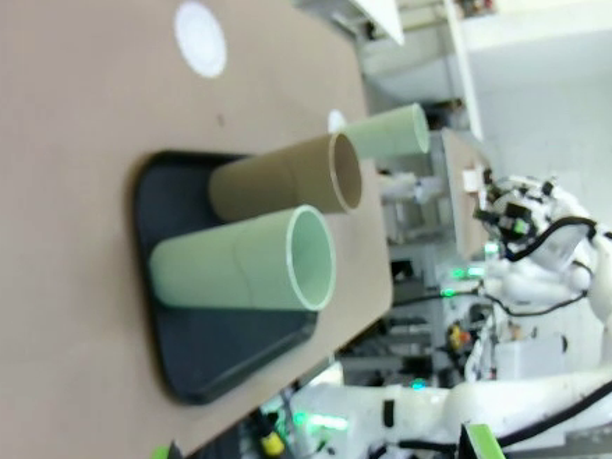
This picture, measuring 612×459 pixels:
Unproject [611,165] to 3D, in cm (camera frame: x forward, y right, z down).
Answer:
(402.8, 277.1, -61.6)

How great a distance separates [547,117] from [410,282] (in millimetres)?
2618

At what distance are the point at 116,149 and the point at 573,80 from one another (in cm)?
462.0

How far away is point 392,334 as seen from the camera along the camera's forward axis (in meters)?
2.865

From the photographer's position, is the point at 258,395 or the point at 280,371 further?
the point at 280,371

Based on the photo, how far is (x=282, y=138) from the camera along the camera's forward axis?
29.35 inches

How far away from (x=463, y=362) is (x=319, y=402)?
5.156 feet

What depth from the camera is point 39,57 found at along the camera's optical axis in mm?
374

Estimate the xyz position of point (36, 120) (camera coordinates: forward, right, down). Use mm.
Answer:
(368, -217, -92)

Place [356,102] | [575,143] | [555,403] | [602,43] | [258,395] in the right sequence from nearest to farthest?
1. [258,395]
2. [555,403]
3. [356,102]
4. [602,43]
5. [575,143]

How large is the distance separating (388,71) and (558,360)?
236.7 cm

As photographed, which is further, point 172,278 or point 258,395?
point 258,395

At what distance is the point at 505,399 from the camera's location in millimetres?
817

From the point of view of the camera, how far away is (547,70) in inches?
149.87

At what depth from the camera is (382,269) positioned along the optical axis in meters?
1.076

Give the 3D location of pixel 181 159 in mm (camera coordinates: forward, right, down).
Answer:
(524, -130, -75)

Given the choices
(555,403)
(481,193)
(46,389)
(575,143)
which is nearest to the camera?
(46,389)

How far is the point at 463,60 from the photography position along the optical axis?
3133 millimetres

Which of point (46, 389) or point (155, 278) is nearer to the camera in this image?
point (46, 389)

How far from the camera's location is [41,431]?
0.331 metres

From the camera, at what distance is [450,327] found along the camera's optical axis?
2265mm

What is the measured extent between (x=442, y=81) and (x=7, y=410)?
12.964 feet

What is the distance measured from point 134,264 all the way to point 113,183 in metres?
0.078
